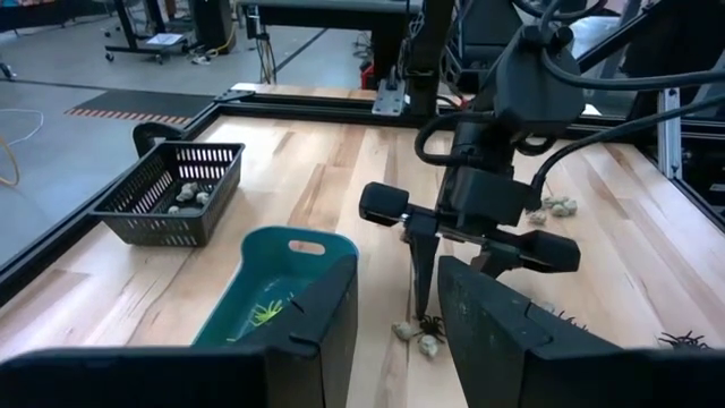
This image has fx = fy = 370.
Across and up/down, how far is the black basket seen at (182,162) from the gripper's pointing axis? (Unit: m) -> Go 0.250 metres left and 0.052 metres down.
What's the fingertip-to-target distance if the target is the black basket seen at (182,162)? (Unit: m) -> The fingertips are 0.449 metres from the black basket.
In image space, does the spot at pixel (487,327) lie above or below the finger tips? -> In the image, the spot at pixel (487,327) is below the finger tips.
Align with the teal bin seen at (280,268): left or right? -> It's left for the teal bin.
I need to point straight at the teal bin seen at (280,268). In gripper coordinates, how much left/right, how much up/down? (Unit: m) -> It's 0.090 metres left and 0.114 metres down.
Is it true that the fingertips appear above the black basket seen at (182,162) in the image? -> No.
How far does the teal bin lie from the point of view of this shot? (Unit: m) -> The teal bin sits about 0.342 metres away.
